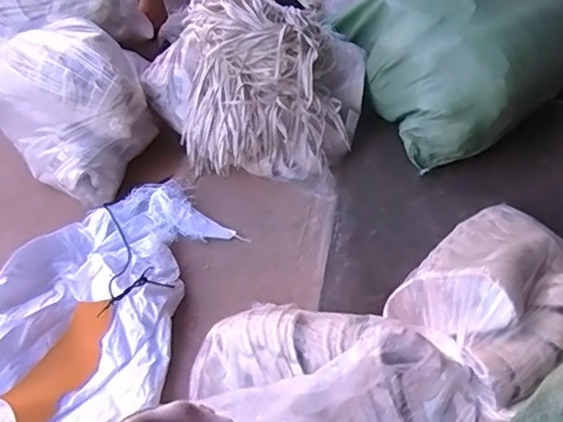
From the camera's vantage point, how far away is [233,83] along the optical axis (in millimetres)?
1244

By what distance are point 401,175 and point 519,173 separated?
1.067 ft

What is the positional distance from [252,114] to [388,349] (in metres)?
0.675

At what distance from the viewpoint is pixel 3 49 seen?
1.367 metres

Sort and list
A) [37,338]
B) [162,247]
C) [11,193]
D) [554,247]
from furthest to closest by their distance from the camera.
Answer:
[11,193]
[162,247]
[37,338]
[554,247]

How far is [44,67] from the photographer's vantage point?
48.93 inches

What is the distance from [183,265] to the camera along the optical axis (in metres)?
1.108

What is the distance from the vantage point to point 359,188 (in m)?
1.262

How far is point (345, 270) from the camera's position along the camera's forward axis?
42.91 inches

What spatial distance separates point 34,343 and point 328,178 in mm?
698

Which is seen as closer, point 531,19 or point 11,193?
point 531,19

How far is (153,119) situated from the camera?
53.24 inches

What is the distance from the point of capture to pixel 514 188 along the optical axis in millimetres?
1282

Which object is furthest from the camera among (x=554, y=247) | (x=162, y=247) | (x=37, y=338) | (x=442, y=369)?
(x=162, y=247)

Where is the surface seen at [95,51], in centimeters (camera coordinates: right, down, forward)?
(-44.0, -38.2, 127.3)

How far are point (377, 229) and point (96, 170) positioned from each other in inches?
25.45

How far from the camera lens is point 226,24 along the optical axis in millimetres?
1240

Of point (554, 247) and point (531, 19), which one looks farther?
point (531, 19)

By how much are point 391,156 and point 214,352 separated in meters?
0.695

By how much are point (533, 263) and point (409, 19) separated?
2.268 feet

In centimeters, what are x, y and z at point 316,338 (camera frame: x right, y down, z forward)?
(5.5, 19.5, 81.2)

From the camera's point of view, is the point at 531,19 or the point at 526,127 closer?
the point at 531,19

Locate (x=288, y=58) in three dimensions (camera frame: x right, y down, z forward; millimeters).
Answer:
(18, -361, 1235)
